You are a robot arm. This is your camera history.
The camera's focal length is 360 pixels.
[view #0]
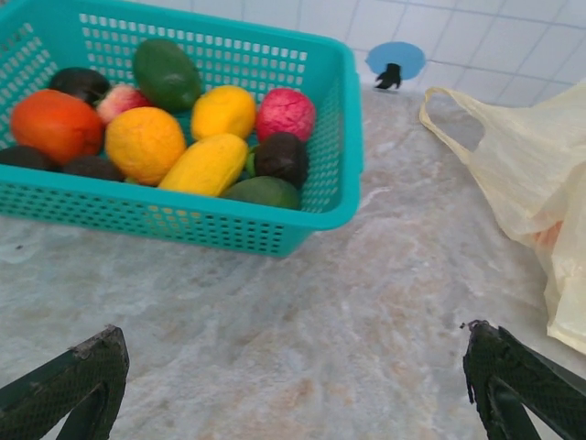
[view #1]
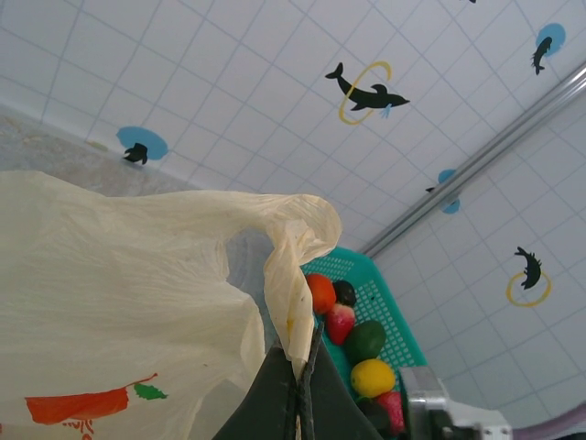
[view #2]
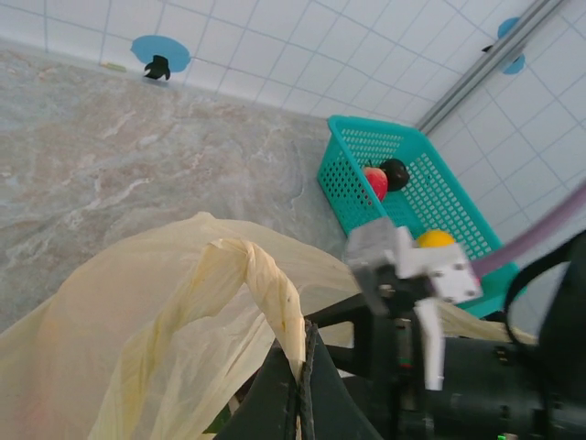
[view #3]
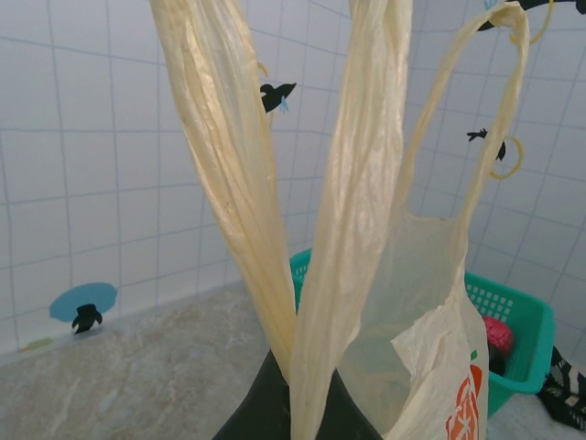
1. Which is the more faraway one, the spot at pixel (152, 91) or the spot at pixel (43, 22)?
the spot at pixel (152, 91)
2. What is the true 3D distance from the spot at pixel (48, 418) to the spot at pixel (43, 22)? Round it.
approximately 43 centimetres
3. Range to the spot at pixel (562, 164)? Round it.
approximately 63 centimetres
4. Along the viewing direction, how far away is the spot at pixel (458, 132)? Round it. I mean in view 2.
approximately 84 centimetres
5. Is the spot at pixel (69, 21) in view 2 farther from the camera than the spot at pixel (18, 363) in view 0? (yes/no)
yes
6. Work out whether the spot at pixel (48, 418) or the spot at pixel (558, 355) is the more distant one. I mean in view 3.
the spot at pixel (558, 355)
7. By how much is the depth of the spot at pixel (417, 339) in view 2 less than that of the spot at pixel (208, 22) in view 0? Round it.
19 centimetres
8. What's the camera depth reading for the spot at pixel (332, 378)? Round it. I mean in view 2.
approximately 7 centimetres
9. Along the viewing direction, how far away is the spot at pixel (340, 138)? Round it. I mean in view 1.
approximately 73 centimetres
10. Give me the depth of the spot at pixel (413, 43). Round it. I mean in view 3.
approximately 78 centimetres
